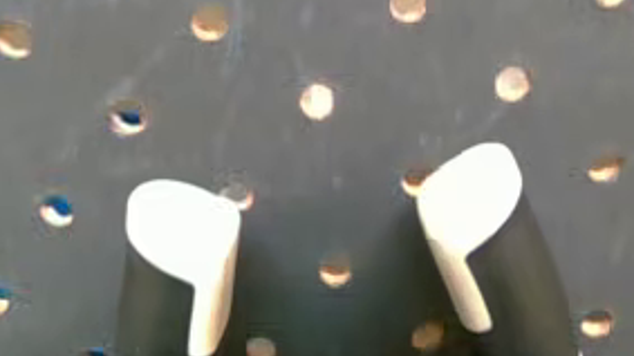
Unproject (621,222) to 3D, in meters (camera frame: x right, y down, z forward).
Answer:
(0.047, 0.007, 0.110)

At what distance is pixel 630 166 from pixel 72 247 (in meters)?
0.086

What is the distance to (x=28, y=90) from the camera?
0.346 feet

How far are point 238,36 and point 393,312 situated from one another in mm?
50

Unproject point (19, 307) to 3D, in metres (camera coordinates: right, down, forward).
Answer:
(-0.048, 0.021, 0.119)

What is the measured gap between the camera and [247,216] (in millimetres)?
112

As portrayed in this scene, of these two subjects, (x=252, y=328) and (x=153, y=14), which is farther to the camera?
(x=252, y=328)

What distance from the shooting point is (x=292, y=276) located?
0.116 meters

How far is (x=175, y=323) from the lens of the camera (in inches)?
3.31

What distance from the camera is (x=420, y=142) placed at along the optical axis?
0.106m

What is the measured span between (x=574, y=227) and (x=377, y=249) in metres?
0.030

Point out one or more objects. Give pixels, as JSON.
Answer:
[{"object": "pliers", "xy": [511, 321]}]

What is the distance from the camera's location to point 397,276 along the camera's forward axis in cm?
11.5

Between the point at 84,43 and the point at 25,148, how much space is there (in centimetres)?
1.9

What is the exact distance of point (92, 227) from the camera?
11.3 cm

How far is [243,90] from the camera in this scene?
103 millimetres
